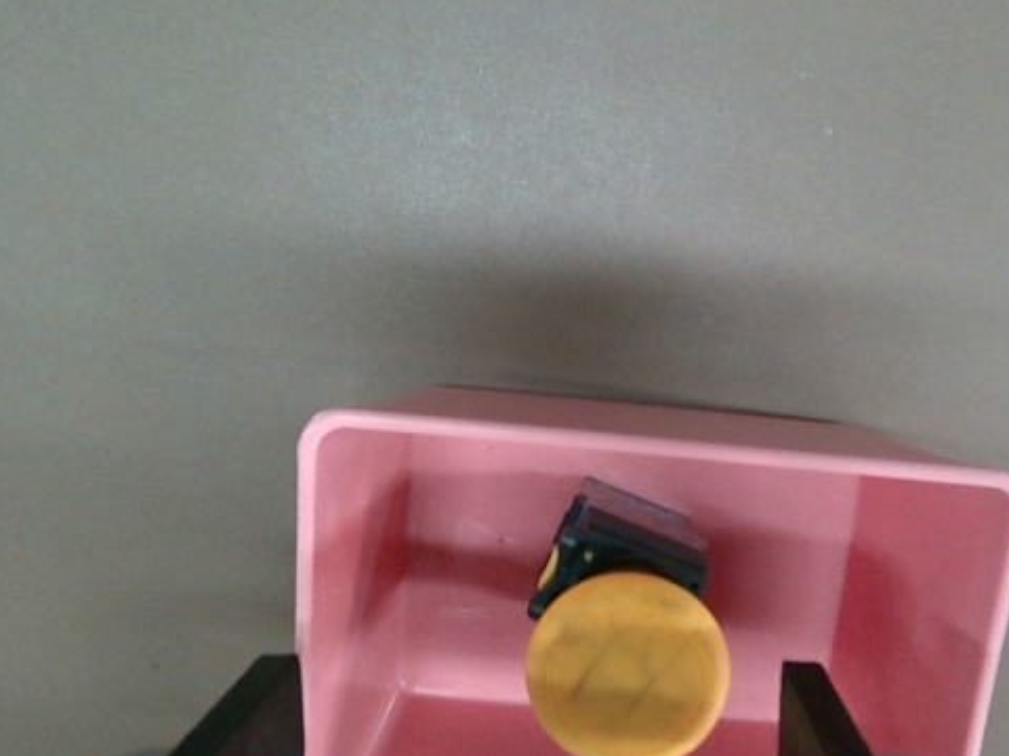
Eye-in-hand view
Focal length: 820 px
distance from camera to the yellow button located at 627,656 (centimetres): 15.0
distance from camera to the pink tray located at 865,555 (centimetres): 22.7
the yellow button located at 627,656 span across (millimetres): 38
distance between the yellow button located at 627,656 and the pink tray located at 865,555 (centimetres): 10.3
